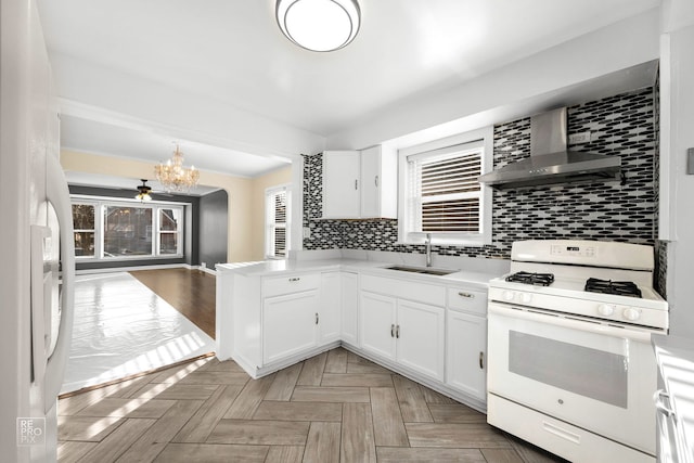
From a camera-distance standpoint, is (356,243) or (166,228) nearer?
(356,243)

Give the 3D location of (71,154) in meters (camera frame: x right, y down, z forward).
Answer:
(-4.17, -1.16, 4.39)

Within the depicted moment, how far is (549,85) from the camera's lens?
1895 millimetres

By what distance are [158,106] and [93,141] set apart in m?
2.58

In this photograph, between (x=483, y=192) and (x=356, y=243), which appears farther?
(x=356, y=243)

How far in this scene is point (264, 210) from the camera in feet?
20.5

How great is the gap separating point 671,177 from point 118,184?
9.30 metres

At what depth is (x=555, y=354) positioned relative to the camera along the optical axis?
1541 millimetres

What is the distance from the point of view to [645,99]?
1.78 m

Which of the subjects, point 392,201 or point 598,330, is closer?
point 598,330

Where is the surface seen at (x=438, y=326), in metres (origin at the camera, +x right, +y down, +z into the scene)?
(0.69, 0.72, 2.18)

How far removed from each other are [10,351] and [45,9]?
2119 millimetres

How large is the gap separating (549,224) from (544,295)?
2.62 ft

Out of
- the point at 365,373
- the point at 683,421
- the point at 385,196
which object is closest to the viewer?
the point at 683,421

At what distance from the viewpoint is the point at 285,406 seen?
6.70ft

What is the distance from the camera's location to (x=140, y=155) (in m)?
4.77

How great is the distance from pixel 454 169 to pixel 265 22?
78.3 inches

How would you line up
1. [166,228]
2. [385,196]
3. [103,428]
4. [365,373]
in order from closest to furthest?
[103,428]
[365,373]
[385,196]
[166,228]

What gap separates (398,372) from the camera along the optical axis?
8.14 ft

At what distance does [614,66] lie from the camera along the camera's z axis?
1.66 meters

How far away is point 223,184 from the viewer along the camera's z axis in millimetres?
6371

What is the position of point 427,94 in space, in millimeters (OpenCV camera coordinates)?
(700, -1184, 2518)

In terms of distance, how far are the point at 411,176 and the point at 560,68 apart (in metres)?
1.54
